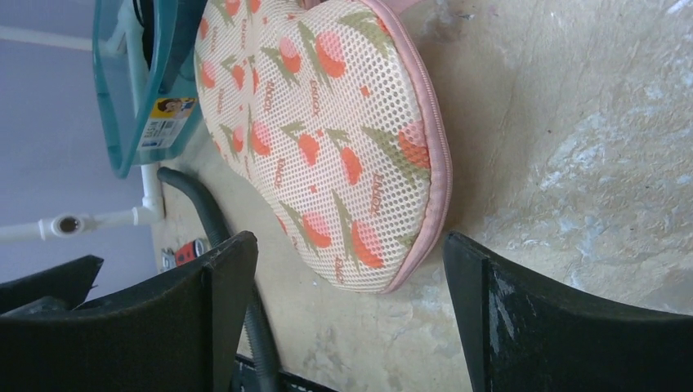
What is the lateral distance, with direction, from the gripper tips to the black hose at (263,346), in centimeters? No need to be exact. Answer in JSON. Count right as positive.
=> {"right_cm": -9}
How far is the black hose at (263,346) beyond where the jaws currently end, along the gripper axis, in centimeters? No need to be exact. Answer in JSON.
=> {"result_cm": 3}
